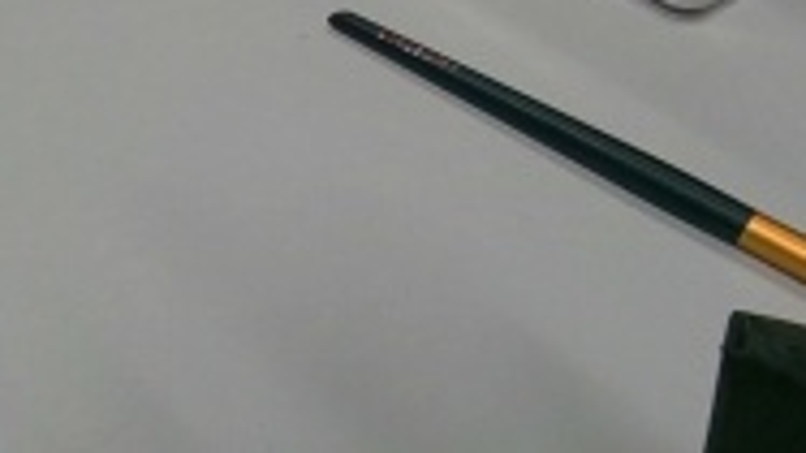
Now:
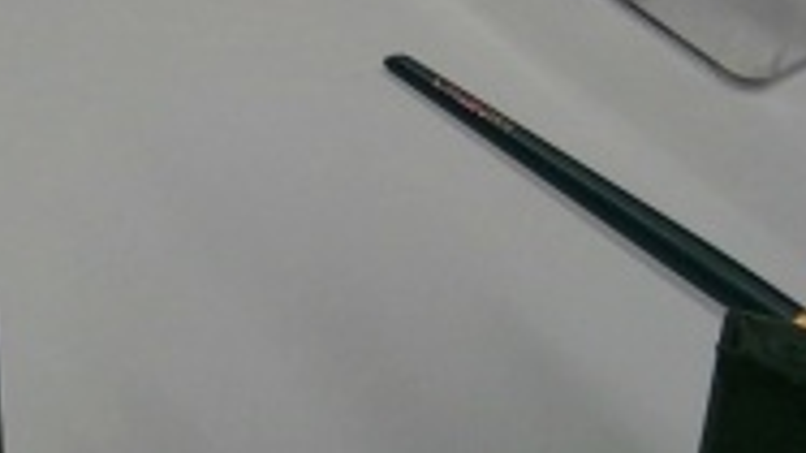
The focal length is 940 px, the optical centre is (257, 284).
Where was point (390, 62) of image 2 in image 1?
[334, 19]
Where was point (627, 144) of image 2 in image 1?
[572, 77]
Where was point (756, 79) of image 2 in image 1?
[693, 10]
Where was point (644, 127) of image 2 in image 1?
[588, 60]
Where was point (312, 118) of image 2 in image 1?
[263, 78]
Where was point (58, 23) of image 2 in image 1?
[7, 11]
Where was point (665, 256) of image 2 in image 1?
[618, 175]
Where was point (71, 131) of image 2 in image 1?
[25, 108]
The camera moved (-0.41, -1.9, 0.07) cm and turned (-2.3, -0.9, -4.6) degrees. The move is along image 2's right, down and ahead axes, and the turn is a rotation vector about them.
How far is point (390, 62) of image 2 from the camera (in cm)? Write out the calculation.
Match in image 1: (334, 19)
Lens distortion: small
Without the rotation = (334, 19) rotated by (2.3, 0.9, 4.6) degrees = (373, -15)
Shift in y = -15 - 62 = -77 px
Pixels from centre = -15 - 284 = -299 px
Depth = (focal length × move down - pixels from centre × move ahead) / shift = (940 × (-1.9) - (-299) × 0.07) / (-77) = (-1786 - (-20.93)) / (-77) = -1765.07 / (-77) = 22.9 cm
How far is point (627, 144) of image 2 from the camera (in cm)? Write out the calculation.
Match in image 1: (572, 77)
Lens distortion: small
Without the rotation = (572, 77) rotated by (2.3, 0.9, 4.6) degrees = (609, 63)
Shift in y = 63 - 144 = -81 px
Pixels from centre = 63 - 284 = -221 px
Depth = (focal length × move down - pixels from centre × move ahead) / shift = (940 × (-1.9) - (-221) × 0.07) / (-81) = (-1786 - (-15.47)) / (-81) = -1770.53 / (-81) = 21.9 cm
